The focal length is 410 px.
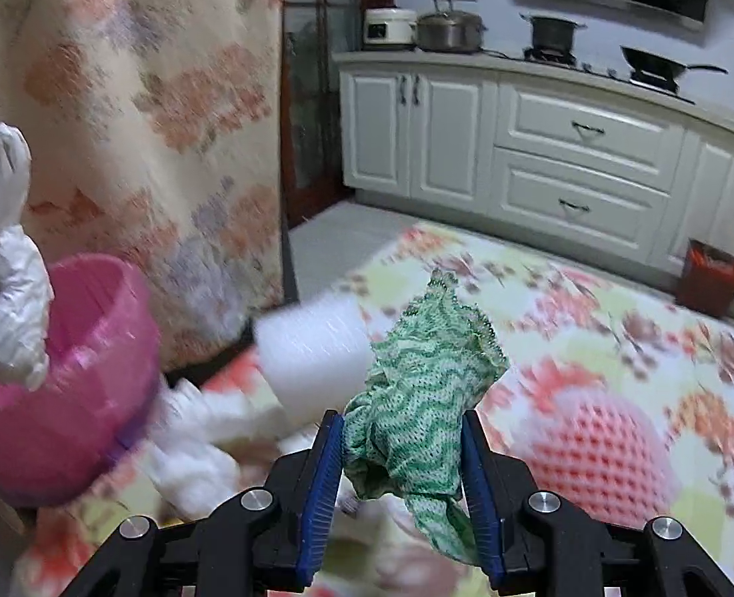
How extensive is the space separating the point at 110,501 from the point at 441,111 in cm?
170.0

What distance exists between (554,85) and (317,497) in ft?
5.274

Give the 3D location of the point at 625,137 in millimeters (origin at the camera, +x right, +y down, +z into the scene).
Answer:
(922, -606, 1200)

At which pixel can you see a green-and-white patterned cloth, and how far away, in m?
(425, 390), 0.112 m

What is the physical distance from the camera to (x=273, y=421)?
0.281 m

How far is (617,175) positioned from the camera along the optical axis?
1.288m

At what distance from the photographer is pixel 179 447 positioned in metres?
0.216

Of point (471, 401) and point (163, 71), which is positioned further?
point (163, 71)

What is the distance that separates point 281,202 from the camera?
2.243 feet

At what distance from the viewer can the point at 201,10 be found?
413 millimetres

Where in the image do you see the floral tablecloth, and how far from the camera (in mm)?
(732,417), 242 mm

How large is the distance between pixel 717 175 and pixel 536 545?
5.371 feet

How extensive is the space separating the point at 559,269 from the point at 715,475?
11.50 inches

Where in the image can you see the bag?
[9, 297]

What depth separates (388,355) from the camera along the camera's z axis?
13.0cm

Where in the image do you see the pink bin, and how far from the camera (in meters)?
(59, 390), 0.224 meters

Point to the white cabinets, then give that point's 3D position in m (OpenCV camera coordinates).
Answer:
(585, 150), at (0.805, -0.571, 1.317)

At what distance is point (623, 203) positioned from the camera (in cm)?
132.5

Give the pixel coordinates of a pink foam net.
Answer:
[599, 450]

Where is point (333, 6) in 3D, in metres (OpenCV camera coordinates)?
(-0.208, -1.517, 1.741)

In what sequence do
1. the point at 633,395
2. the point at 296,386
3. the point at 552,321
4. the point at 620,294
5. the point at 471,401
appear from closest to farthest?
1. the point at 471,401
2. the point at 296,386
3. the point at 633,395
4. the point at 552,321
5. the point at 620,294

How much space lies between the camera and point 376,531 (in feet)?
0.595

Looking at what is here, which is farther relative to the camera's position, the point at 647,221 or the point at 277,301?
the point at 647,221
